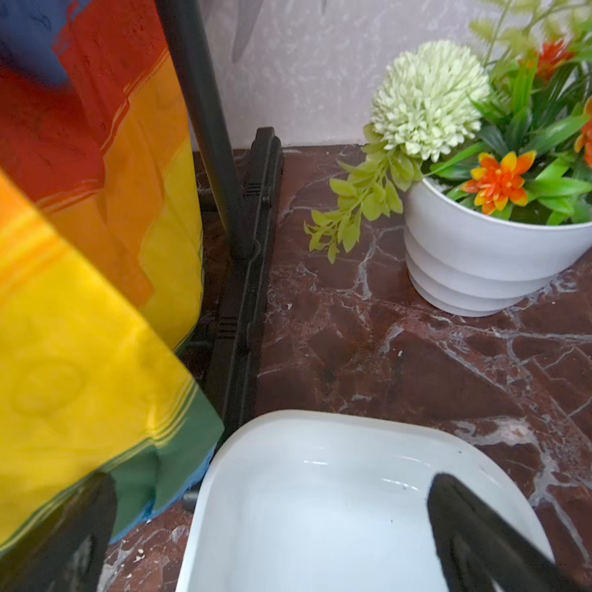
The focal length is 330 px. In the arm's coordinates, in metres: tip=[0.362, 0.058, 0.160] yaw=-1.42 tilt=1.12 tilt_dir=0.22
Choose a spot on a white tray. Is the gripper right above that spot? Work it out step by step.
White tray: pixel (311, 516)
Where the gripper would land: (305, 531)
Offset right in the image ~ 0.004 m
Offset up in the image ~ 0.007 m
Image right, in the arm's axes = (cos(yaw), sin(yaw)) = (cos(-1.42), sin(-1.42)) = (0.150, -0.989)
Image up, in the arm's axes = (-sin(yaw), cos(yaw)) = (0.989, 0.150)
Move = offset right * image right + offset up * image up = 0.004 * (0.150, -0.989) + 0.007 * (0.989, 0.150) = (0.008, -0.003) m
Target = tip + move = (0.362, 0.058) + (0.008, -0.003) = (0.370, 0.055) m
Distance to move = sqrt(0.008**2 + (-0.003)**2) = 0.009 m
Lined up (within 0.02 m)? 0.009 < 0.02, so yes
